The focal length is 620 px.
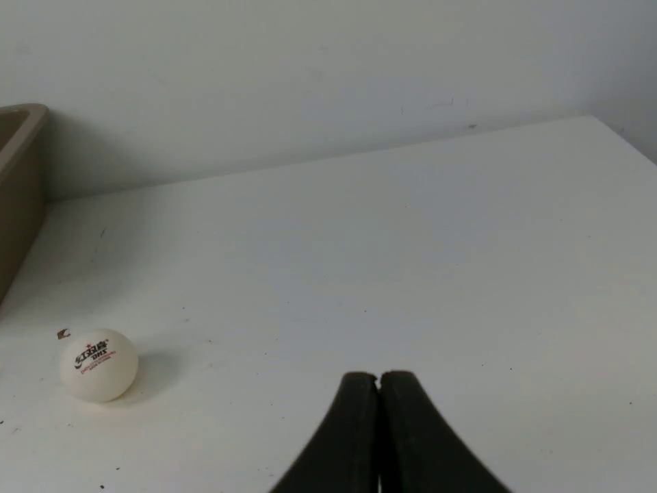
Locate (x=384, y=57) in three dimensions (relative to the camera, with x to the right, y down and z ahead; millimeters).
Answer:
(48, -161, 531)

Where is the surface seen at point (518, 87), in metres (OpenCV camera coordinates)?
(0.171, -0.144, 0.556)

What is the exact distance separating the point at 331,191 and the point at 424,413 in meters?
0.43

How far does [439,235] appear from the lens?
446 mm

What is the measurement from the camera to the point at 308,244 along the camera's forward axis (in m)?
0.46

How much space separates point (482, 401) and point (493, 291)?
0.303 feet

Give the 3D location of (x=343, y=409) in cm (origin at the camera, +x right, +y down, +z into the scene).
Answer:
(0.2, 2.6, 9.8)

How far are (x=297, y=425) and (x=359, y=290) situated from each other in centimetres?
11.3

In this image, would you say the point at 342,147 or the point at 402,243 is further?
the point at 342,147

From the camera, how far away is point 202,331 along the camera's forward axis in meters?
0.39

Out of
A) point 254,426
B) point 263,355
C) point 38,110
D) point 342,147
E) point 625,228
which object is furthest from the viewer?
point 342,147

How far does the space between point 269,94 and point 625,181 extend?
30.0 cm

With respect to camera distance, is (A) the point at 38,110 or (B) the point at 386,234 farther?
(A) the point at 38,110

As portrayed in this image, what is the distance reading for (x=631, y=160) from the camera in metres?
0.50

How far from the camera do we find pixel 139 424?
13.14 inches

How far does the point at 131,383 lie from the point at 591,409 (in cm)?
24.7

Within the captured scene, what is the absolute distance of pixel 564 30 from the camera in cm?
53.2

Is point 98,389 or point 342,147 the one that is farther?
point 342,147

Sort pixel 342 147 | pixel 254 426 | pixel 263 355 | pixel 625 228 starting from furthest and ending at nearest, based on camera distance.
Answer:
pixel 342 147 > pixel 625 228 > pixel 263 355 > pixel 254 426

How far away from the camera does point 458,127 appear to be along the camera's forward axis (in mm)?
572

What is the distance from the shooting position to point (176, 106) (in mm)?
540

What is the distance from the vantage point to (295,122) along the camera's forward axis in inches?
21.90

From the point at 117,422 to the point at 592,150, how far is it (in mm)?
426
